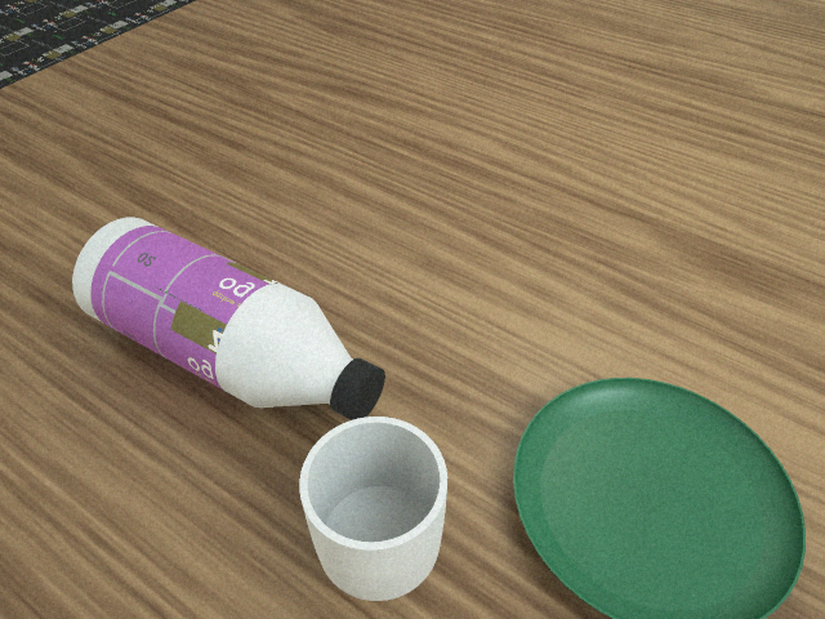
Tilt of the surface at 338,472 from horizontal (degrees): 89
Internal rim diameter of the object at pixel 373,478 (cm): 5.5
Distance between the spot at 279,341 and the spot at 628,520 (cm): 19.0
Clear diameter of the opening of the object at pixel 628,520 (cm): 13.3
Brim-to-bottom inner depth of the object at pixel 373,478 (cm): 5.4
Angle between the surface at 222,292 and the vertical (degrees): 84
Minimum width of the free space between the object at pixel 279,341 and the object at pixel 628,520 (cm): 7.5
